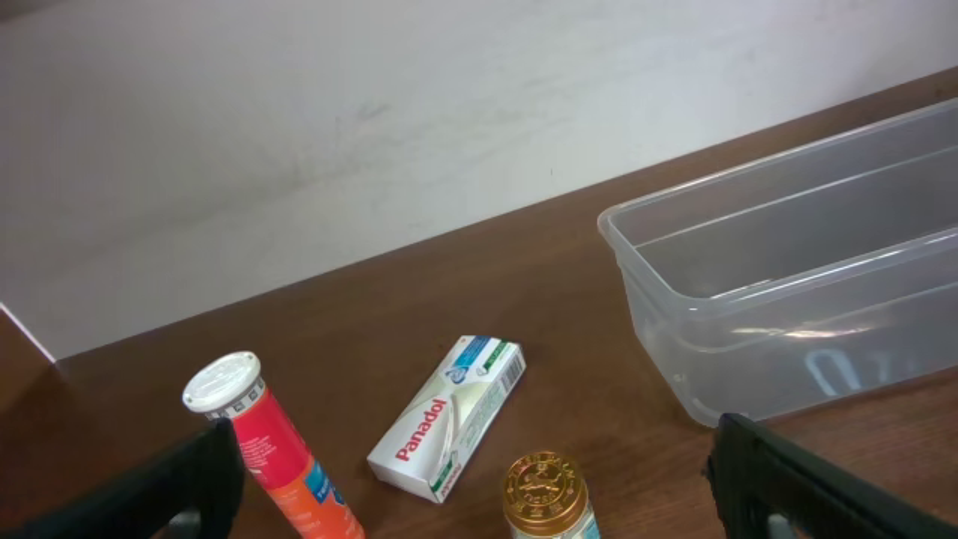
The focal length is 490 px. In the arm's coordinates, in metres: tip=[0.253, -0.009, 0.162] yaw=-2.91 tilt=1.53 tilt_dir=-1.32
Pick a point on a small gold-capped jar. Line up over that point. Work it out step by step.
Small gold-capped jar: at (547, 506)
Where the gripper would land: below the picture
Error right in the picture ~ -0.003 m
Error up in the picture ~ 0.064 m
Picture right, in the arm's axes = (cos(yaw), sin(yaw)) = (cos(-2.91), sin(-2.91)) = (-0.973, -0.230)
Picture up, in the arm's axes = (-sin(yaw), cos(yaw)) = (0.230, -0.973)
Move = error right * picture right + error up * picture up = -0.003 * (-0.973, -0.230) + 0.064 * (0.230, -0.973) = (0.018, -0.062) m
Target = tip + move = (0.253, -0.009) + (0.018, -0.062) = (0.271, -0.071) m
Distance to move = sqrt(0.018**2 + (-0.062)**2) = 0.065 m
Lined up to begin with (within 0.02 m)? 0.065 >= 0.02, so no
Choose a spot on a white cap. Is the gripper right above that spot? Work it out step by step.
White cap: at (217, 387)
Where the gripper would land: below the picture
Error right in the picture ~ -0.122 m
Error up in the picture ~ 0.083 m
Picture right, in the arm's axes = (cos(yaw), sin(yaw)) = (cos(-2.91), sin(-2.91)) = (-0.973, -0.230)
Picture up, in the arm's axes = (-sin(yaw), cos(yaw)) = (0.230, -0.973)
Move = error right * picture right + error up * picture up = -0.122 * (-0.973, -0.230) + 0.083 * (0.230, -0.973) = (0.138, -0.053) m
Target = tip + move = (0.253, -0.009) + (0.138, -0.053) = (0.391, -0.062) m
Distance to move = sqrt(0.138**2 + (-0.053)**2) = 0.148 m
Lined up (within 0.02 m)? 0.148 >= 0.02, so no
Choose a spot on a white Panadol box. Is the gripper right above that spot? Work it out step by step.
White Panadol box: at (421, 455)
Where the gripper would land: below the picture
Error right in the picture ~ -0.078 m
Error up in the picture ~ 0.130 m
Picture right, in the arm's axes = (cos(yaw), sin(yaw)) = (cos(-2.91), sin(-2.91)) = (-0.973, -0.230)
Picture up, in the arm's axes = (-sin(yaw), cos(yaw)) = (0.230, -0.973)
Move = error right * picture right + error up * picture up = -0.078 * (-0.973, -0.230) + 0.130 * (0.230, -0.973) = (0.106, -0.109) m
Target = tip + move = (0.253, -0.009) + (0.106, -0.109) = (0.359, -0.118) m
Distance to move = sqrt(0.106**2 + (-0.109)**2) = 0.152 m
Lined up (within 0.02 m)? 0.152 >= 0.02, so no
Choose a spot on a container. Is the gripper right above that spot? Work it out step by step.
Container: at (786, 256)
Where the gripper would land: below the picture
Error right in the picture ~ 0.192 m
Error up in the picture ~ 0.251 m
Picture right, in the arm's axes = (cos(yaw), sin(yaw)) = (cos(-2.91), sin(-2.91)) = (-0.973, -0.230)
Picture up, in the arm's axes = (-sin(yaw), cos(yaw)) = (0.230, -0.973)
Move = error right * picture right + error up * picture up = 0.192 * (-0.973, -0.230) + 0.251 * (0.230, -0.973) = (-0.129, -0.288) m
Target = tip + move = (0.253, -0.009) + (-0.129, -0.288) = (0.124, -0.297) m
Distance to move = sqrt((-0.129)**2 + (-0.288)**2) = 0.316 m
Lined up (within 0.02 m)? 0.316 >= 0.02, so no
